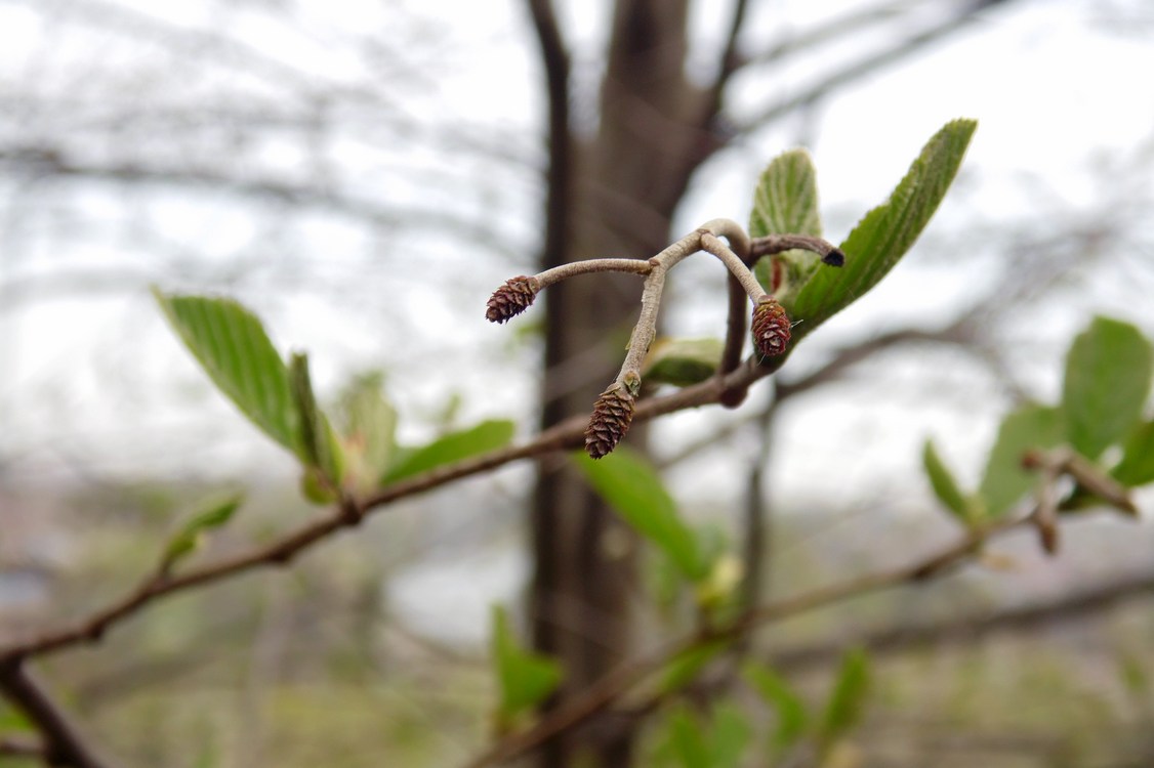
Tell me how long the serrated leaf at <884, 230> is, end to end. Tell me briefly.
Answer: 4.7 cm, roughly.
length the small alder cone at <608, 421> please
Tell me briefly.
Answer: 1.0 cm.
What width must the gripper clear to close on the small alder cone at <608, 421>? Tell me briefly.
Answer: About 0.5 cm, judging by the image.
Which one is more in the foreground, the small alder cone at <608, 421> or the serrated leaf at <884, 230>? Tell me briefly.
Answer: the small alder cone
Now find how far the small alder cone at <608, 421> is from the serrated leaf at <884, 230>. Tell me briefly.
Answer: 6.6 cm or so.
